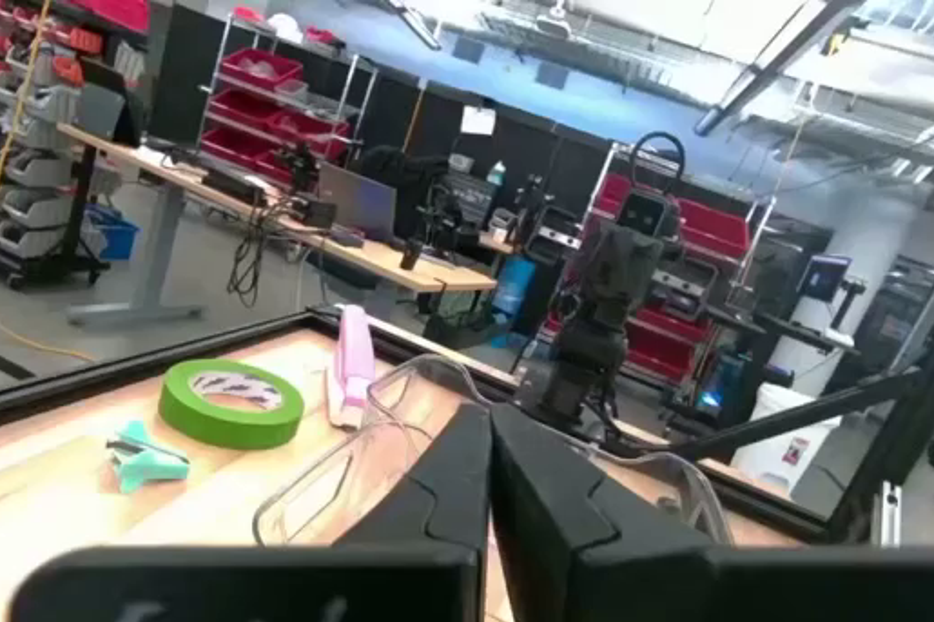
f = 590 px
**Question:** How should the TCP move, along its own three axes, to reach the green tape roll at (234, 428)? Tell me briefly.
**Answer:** Go 6.9 inches left, 7.0 inches down and 12.5 inches forward.

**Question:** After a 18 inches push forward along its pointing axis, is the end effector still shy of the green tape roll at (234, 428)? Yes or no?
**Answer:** No

